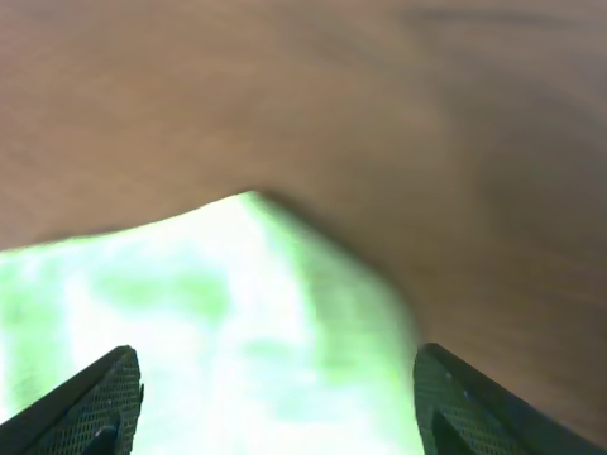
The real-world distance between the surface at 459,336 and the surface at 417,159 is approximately 9.9 centimeters.
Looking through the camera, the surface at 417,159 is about 24.0 centimeters away.
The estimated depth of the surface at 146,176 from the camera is 22.1 centimeters.
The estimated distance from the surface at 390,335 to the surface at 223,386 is 9.0 centimeters.
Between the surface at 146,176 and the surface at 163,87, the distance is 5.5 centimeters.
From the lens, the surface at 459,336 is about 22.2 centimeters away.
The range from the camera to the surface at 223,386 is 20.5 centimeters.
